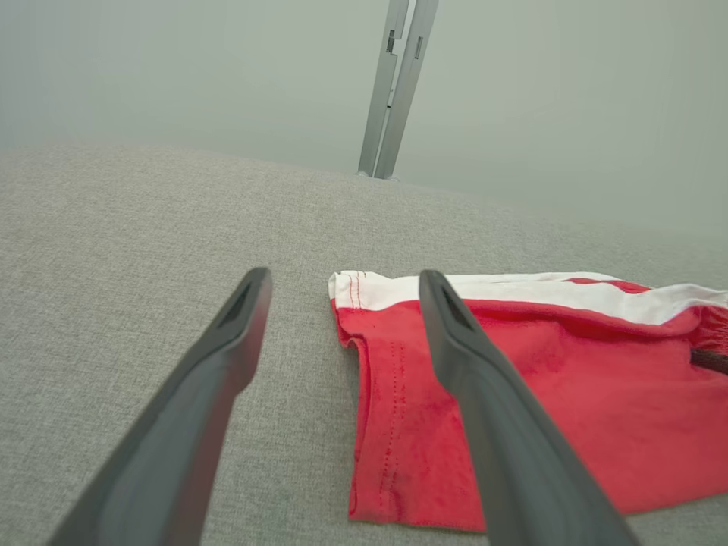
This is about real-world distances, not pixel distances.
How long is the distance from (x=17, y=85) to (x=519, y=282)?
3.009ft

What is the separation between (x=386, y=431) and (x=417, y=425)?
0.016 m

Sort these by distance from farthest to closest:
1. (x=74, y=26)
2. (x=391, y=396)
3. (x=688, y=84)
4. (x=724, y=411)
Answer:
(x=688, y=84) → (x=74, y=26) → (x=724, y=411) → (x=391, y=396)

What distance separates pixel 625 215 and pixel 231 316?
102.1cm

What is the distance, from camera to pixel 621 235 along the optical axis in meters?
0.443

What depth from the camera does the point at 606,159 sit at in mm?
795

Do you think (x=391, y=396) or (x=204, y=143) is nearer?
(x=391, y=396)

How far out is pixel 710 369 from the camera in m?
0.264

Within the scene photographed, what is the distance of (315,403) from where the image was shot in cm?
19.6

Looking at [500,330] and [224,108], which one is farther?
[224,108]

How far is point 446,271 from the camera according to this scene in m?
0.303

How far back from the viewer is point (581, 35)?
0.645 metres

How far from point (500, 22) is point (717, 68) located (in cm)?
43.7

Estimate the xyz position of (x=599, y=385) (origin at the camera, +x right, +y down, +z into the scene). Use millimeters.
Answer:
(139, 66, 229)

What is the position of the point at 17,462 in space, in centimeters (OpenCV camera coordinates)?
(-15.2, 8.4, 14.6)

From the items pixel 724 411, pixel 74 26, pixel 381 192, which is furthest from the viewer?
pixel 74 26

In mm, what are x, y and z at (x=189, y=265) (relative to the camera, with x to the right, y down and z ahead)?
(-123, -6, 252)

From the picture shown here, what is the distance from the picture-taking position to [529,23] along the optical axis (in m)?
0.629

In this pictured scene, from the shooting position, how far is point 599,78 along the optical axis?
69.3 cm

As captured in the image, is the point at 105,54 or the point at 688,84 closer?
the point at 105,54

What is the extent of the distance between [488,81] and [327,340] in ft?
2.147

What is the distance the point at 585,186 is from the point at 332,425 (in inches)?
33.64

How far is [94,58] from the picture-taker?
60.2cm
